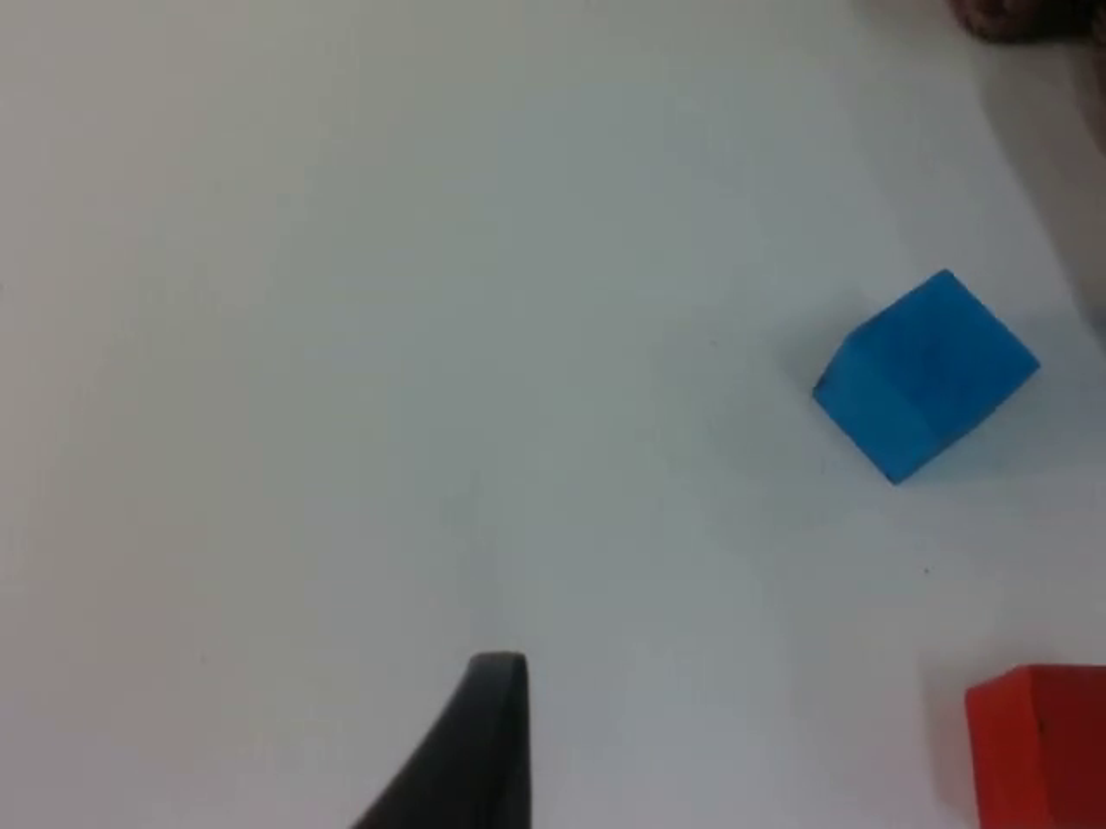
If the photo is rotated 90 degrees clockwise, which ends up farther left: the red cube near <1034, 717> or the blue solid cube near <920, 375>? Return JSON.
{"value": "the red cube"}

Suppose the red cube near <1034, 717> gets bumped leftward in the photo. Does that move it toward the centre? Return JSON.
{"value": "yes"}

